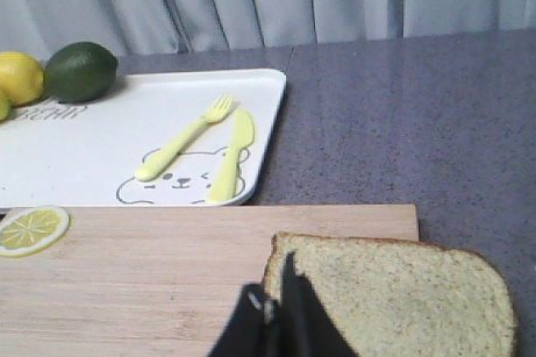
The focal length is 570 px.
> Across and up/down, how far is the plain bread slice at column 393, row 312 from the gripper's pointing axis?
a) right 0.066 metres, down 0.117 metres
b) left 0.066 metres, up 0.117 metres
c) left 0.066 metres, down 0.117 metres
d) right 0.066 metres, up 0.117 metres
a
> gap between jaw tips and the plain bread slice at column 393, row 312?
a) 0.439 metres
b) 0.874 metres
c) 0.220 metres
c
